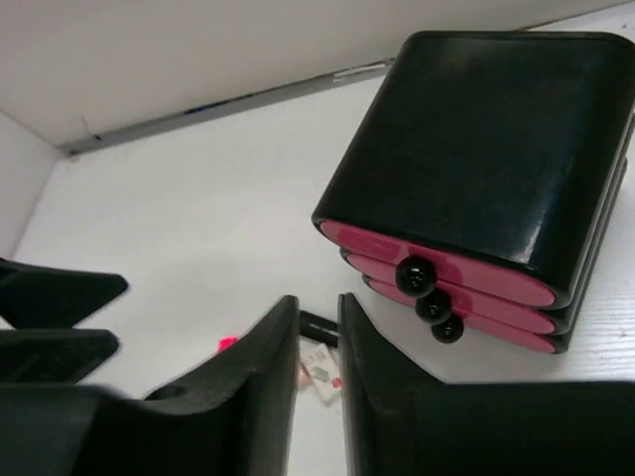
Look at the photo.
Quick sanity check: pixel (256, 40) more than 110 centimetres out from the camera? Nope
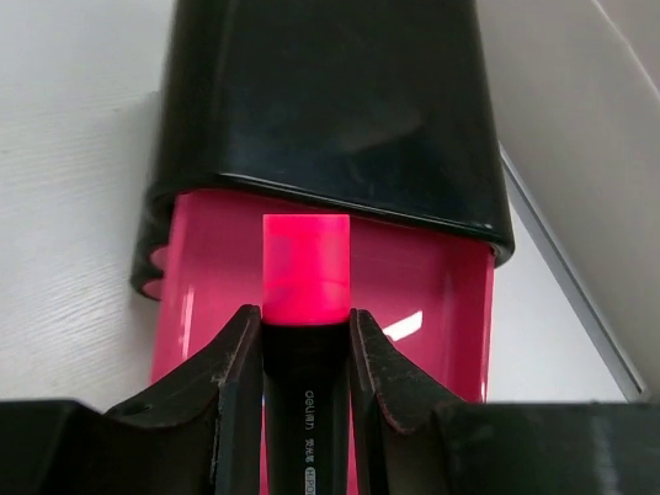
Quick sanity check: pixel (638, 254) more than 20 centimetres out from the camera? Yep
